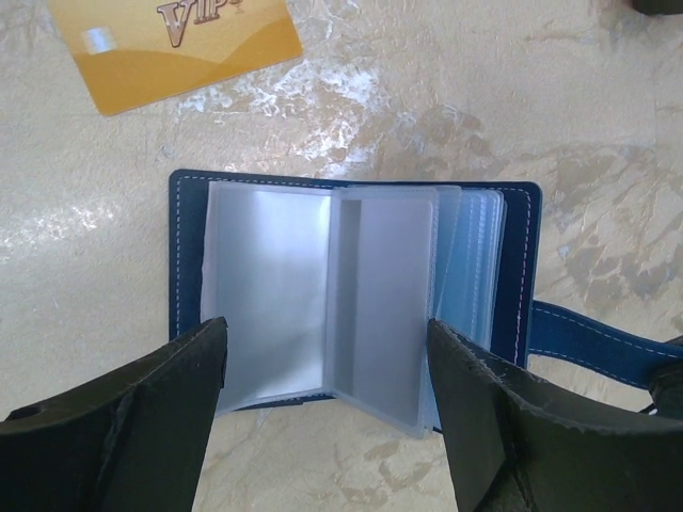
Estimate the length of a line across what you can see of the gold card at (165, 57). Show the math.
Physical span ≈ 8.2 cm
Endpoints: (74, 57), (291, 57)
Span in the image = 291 − 74 = 217 px
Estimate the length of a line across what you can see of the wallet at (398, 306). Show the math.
Physical span ≈ 14.1 cm
Endpoints: (170, 298), (529, 311)
Span in the image = √((529 − 170)² + (311 − 298)²) = 359 px
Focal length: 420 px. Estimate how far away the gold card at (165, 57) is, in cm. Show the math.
Distance = focal length × physical span ÷ span in the image = 420 × 8.2 ÷ 217 = 15.9 cm
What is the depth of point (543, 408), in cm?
7.2
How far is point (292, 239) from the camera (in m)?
0.177
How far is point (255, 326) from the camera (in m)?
0.172
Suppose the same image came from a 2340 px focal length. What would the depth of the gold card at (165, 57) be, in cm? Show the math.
Distance = focal length × physical span ÷ span in the image = 2340 × 8.2 ÷ 217 = 88.4 cm
